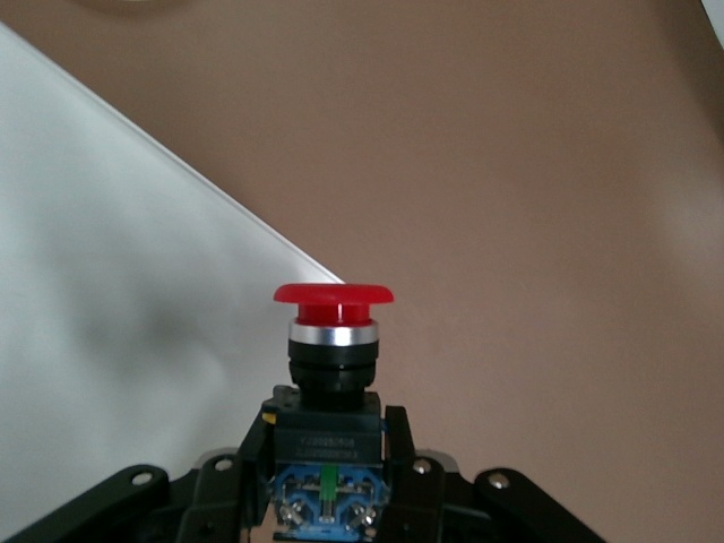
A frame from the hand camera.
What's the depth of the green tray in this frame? Can't see any green tray
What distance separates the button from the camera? 13.5 centimetres
